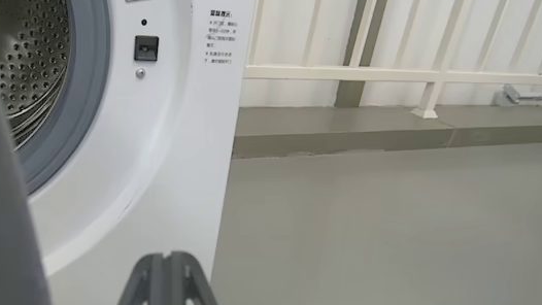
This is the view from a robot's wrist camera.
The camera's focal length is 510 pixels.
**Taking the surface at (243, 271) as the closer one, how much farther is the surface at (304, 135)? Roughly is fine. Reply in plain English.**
The surface at (304, 135) sits 0.6 m further back.

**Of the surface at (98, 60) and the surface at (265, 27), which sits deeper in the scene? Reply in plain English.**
The surface at (265, 27) is deeper.

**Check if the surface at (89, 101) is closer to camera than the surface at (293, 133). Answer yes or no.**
Yes

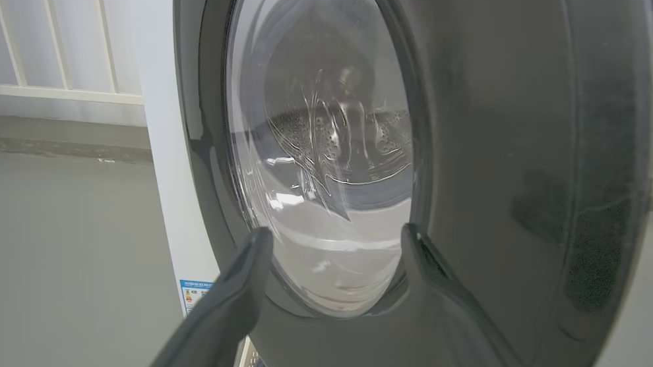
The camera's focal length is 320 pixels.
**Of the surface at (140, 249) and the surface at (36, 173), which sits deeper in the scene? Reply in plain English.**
The surface at (36, 173) is deeper.

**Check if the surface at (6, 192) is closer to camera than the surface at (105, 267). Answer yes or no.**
No

